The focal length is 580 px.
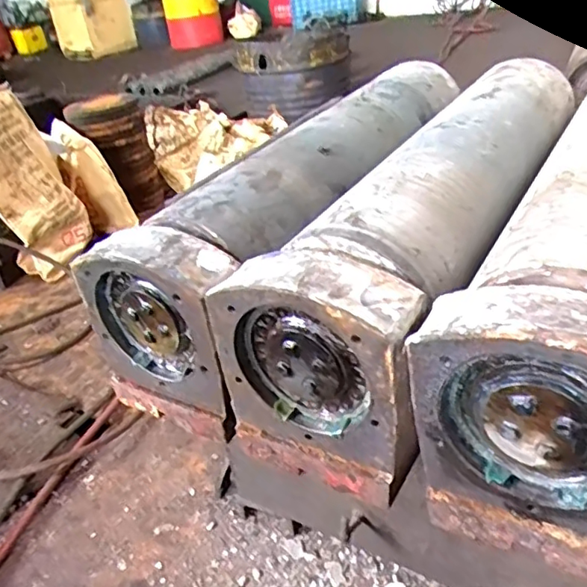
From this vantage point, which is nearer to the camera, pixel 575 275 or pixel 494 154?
pixel 575 275

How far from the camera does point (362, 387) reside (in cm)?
44.7

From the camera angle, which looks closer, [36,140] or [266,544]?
[266,544]

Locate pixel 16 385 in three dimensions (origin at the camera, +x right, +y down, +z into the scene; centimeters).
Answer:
(-59.8, 19.9, 125.9)

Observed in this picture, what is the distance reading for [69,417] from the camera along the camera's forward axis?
116.7cm

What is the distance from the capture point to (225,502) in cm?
99.0

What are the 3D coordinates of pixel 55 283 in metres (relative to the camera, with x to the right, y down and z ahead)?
(-0.689, -0.029, 1.693)

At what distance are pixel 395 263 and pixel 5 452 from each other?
0.958 m

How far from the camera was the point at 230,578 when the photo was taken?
873 millimetres

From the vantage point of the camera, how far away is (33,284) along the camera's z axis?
1.676m

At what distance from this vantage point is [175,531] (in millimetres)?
950

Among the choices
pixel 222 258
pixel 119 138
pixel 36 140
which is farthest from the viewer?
pixel 119 138

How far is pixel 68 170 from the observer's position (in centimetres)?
213.5

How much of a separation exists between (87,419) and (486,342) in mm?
989

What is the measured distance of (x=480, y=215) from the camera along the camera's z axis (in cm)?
55.2

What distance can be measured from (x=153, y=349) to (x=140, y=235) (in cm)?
11.0

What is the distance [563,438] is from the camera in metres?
0.361

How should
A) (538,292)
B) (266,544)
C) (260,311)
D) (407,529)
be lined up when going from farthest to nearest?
(266,544)
(407,529)
(260,311)
(538,292)

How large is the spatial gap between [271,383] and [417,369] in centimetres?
15.7

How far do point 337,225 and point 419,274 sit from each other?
0.258ft

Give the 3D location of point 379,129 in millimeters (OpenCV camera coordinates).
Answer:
(113, -215, 765)

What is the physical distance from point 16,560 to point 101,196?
4.852ft

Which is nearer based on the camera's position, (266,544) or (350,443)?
(350,443)
